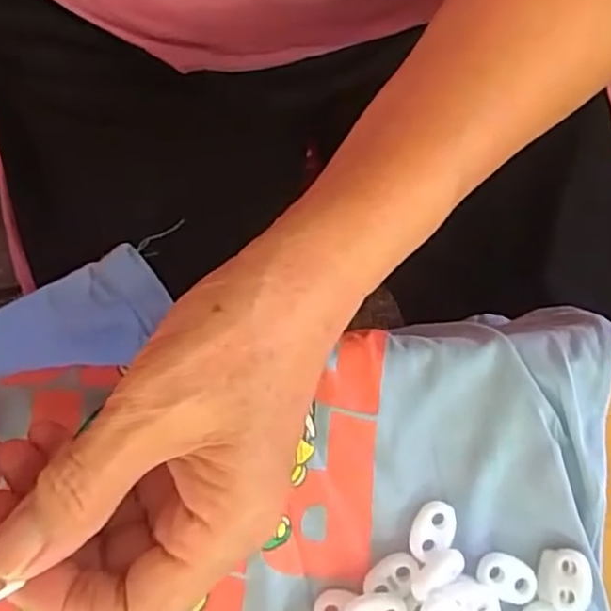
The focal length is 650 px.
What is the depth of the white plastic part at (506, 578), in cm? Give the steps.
Endpoints: (483, 555), (532, 599)
True span ≈ 2.5 cm
Apparent span = sqrt((532 - 483)^2 + (599 - 555)^2) = 66 px
Depth = focal length * true span / apparent span = 650 * 2.5 / 66 = 24.6 cm
